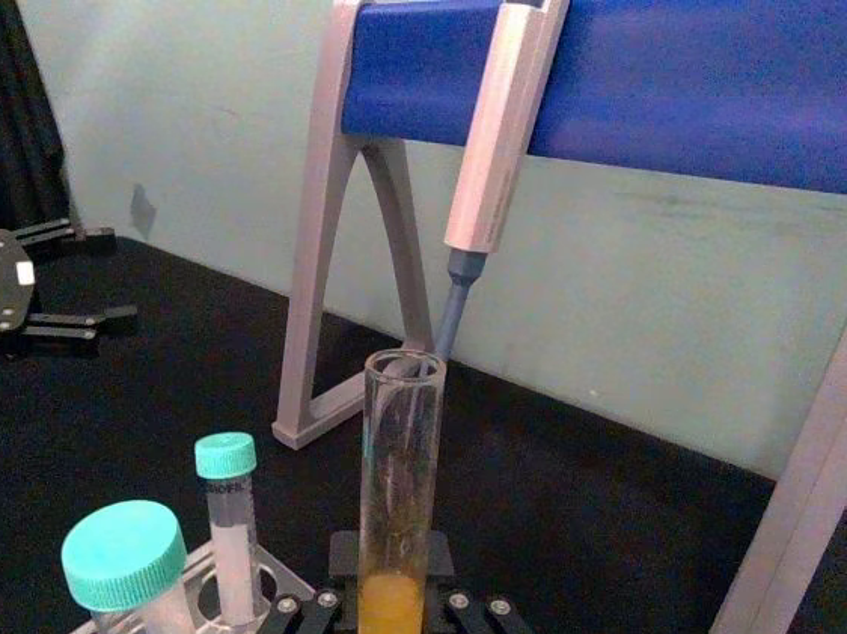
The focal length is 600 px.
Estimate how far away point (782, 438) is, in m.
0.364
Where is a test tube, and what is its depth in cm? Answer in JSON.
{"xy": [225, 455], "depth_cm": 20.8}
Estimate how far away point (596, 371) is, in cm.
43.3
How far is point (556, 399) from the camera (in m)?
0.462
